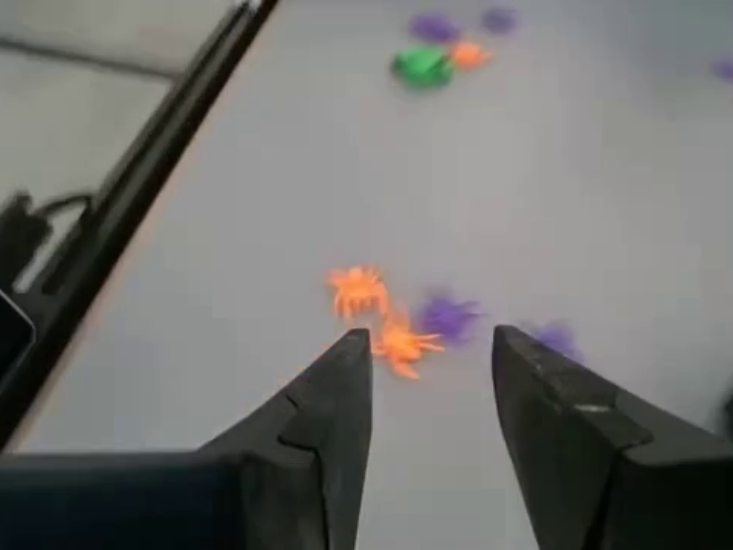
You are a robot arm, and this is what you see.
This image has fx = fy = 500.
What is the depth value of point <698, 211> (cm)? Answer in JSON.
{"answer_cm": 28.3}
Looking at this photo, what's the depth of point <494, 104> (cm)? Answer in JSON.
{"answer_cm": 32.5}
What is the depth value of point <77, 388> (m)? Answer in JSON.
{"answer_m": 0.193}
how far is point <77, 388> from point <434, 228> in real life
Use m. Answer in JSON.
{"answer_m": 0.173}
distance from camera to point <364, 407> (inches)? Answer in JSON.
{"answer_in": 3.5}
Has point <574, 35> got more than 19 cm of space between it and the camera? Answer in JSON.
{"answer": true}
